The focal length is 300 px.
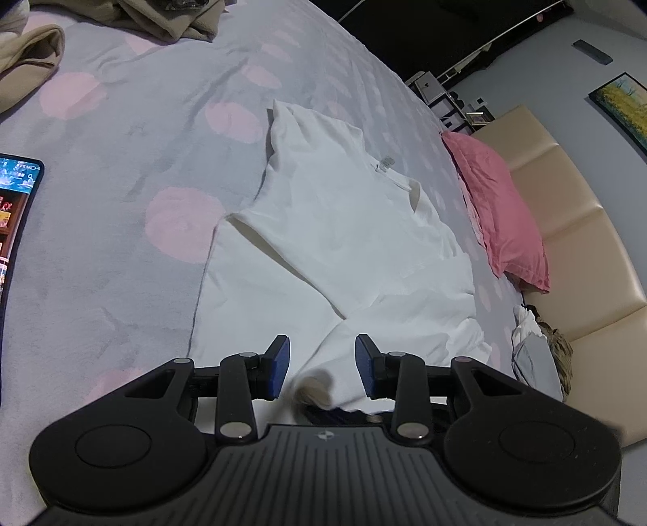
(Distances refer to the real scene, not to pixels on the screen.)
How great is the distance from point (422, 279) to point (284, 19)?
749mm

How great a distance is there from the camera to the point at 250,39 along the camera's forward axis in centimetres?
41.6

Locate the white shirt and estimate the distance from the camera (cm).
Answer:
[343,227], 35.3 cm

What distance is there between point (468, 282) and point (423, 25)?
7.275 ft

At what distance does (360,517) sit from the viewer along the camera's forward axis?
0.121ft

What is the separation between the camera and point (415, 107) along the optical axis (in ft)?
3.771

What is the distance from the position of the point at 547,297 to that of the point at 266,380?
1.258 meters

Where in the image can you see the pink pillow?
[497, 210]

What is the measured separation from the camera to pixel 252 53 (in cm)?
39.4

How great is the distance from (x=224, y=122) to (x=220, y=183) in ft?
0.289

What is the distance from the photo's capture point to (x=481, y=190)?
0.962 metres

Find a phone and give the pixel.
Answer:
(15, 210)

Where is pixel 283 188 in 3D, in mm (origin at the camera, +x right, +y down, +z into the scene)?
(-43, -82, 296)

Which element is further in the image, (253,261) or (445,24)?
(445,24)

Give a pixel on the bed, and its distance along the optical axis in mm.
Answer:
[121, 134], 189 mm

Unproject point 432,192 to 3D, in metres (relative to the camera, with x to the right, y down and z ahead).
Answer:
(0.264, -0.190, 0.695)

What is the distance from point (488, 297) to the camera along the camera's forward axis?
0.684 m

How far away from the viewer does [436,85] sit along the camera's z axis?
1.564m

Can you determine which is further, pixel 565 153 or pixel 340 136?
pixel 565 153

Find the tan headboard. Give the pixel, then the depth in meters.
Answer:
[574, 243], 0.938 meters

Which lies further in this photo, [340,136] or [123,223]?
[340,136]

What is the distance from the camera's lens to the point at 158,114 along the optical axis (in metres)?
0.224
